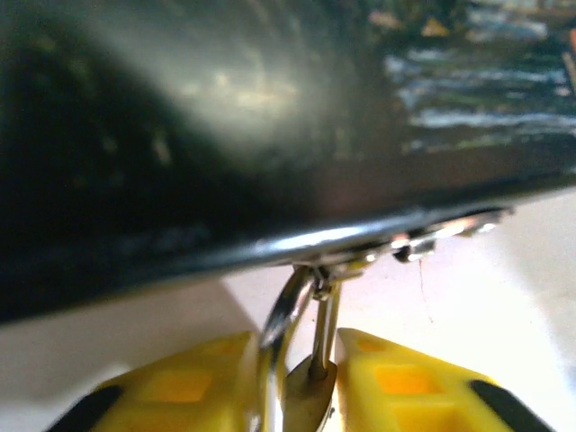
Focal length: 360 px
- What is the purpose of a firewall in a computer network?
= A firewall monitors network traffic and blocks or permits it according to security rules.
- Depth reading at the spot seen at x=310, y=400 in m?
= 0.083
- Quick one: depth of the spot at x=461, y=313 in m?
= 0.141
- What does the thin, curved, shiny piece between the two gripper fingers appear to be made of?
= Shiny metal
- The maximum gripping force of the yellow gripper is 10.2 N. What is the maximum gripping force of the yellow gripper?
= The maximum gripping force of the yellow gripper is 10.2 N.
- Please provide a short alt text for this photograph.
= A close view of yellow gripper fingers beside a shiny fitting attached to a glossy dark object above a pale surface.
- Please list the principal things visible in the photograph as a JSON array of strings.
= ["glossy dark object", "curved shiny fitting", "yellow gripper fingers", "pale surface"]
